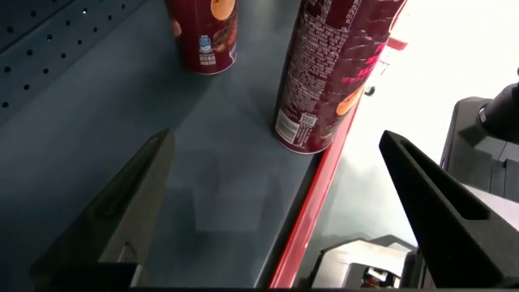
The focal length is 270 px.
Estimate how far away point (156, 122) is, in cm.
25.7
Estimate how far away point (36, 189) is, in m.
0.219
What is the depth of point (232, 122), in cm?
26.3
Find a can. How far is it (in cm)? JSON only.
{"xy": [203, 19], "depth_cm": 23.2}
